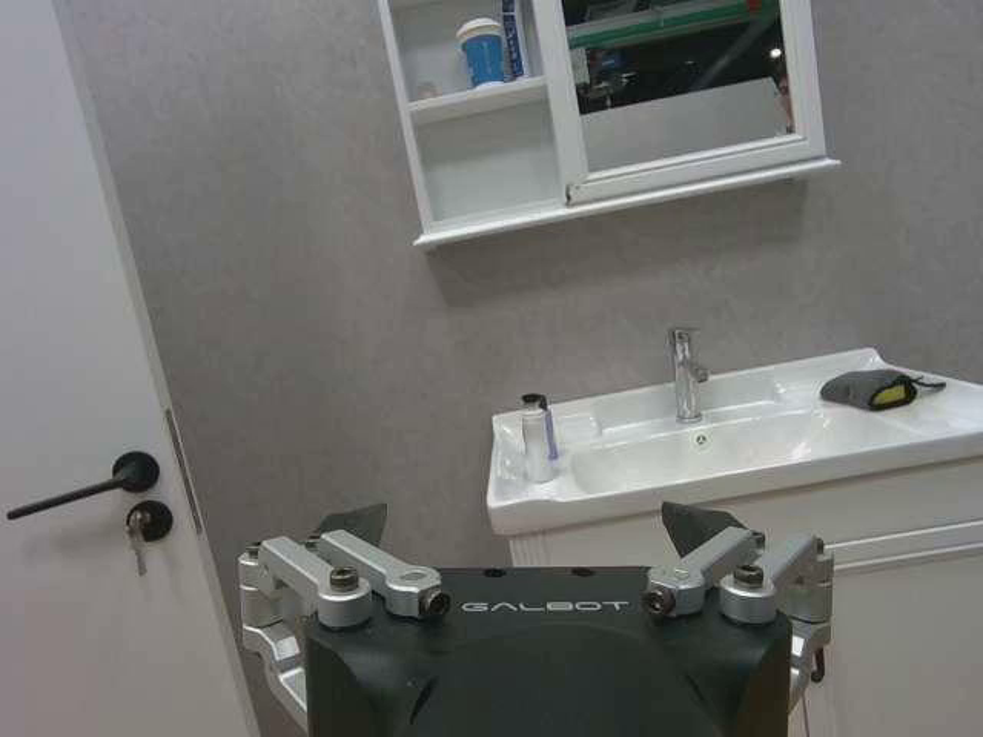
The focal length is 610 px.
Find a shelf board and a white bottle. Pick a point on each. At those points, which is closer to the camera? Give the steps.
Shelf board: at (527, 91), depth ≈ 112.6 cm
White bottle: at (533, 418), depth ≈ 98.7 cm
Depths: 98.7 < 112.6
Answer: white bottle
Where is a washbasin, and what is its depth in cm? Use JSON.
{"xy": [765, 436], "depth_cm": 115.2}
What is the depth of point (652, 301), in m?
1.249
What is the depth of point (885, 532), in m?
0.837
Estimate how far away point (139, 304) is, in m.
0.733
